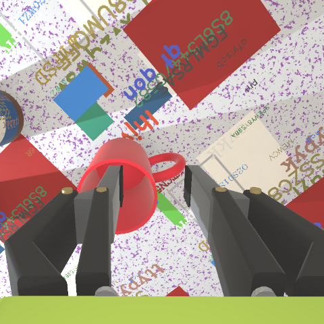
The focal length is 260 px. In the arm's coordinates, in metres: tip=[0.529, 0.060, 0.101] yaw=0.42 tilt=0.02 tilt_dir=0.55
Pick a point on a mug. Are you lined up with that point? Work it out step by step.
Mug: pixel (133, 179)
Going straight down, the gripper lands at: (142, 138)
Offset right in the picture ≈ -0.012 m
Offset up in the picture ≈ -0.052 m
Picture right, in the arm's axes = (cos(yaw), sin(yaw)) = (cos(0.42), sin(0.42)) = (0.913, 0.408)
Picture up, in the arm's axes = (-sin(yaw), cos(yaw)) = (-0.408, 0.913)
Move = offset right × picture right + offset up × picture up = -0.012 × (0.913, 0.408) + (-0.052) × (-0.408, 0.913) = (0.010, -0.052) m
New position = tip + move = (0.529, 0.060) + (0.010, -0.052) = (0.539, 0.008) m
Distance to move = √(0.010² + (-0.052)²) = 0.053 m
Lined up (within 0.02 m)? 0.053 ≥ 0.02, so no
